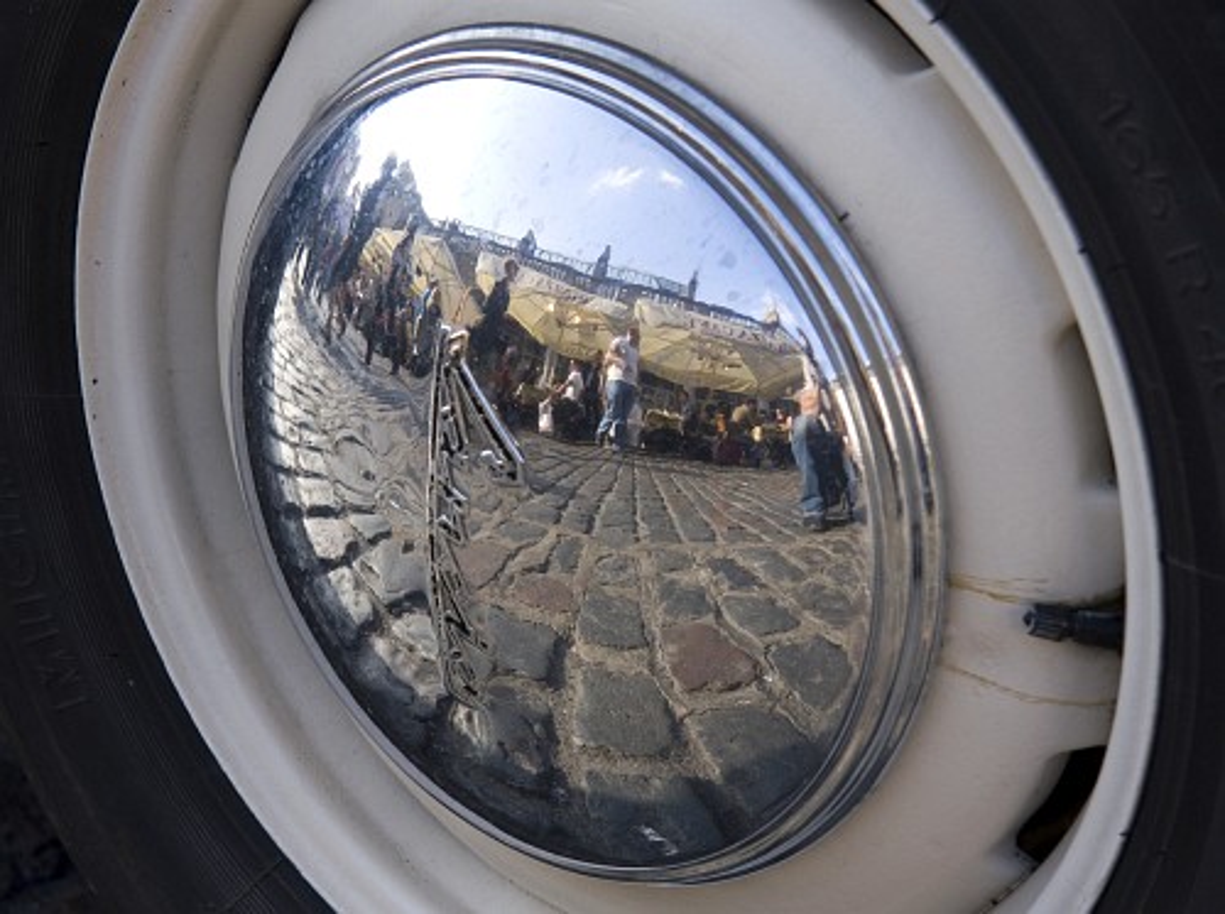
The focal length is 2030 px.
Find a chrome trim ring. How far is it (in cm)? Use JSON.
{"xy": [395, 513], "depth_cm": 60.2}
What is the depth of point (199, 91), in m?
0.661
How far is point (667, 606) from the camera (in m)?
0.544
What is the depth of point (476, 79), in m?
0.551
